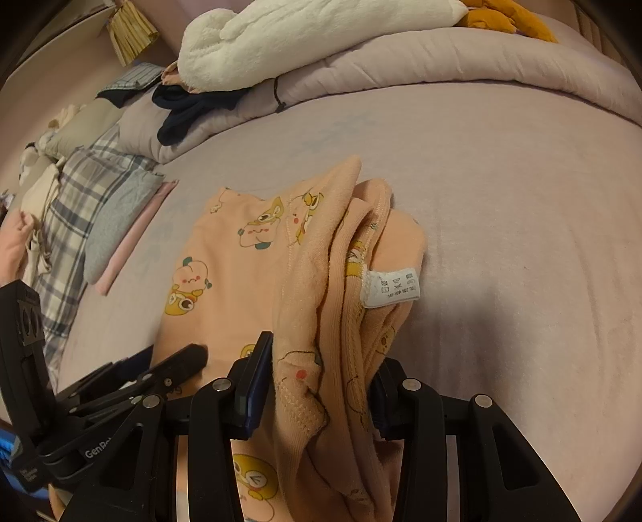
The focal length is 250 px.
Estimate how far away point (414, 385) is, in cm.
7.6
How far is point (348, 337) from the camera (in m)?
0.09
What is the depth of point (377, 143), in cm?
20.9
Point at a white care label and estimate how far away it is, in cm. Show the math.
Position in the image: (391, 289)
Opposite edges: (389, 272), (390, 305)
Apparent size = √((390 − 389)² + (305 − 272)²) = 33 px
Physical size ≈ 1.4 cm
Distance = focal length × physical size / apparent size = 250 × 1.4 / 33 = 10.6 cm
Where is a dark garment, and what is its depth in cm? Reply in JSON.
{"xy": [188, 112], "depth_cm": 38.2}
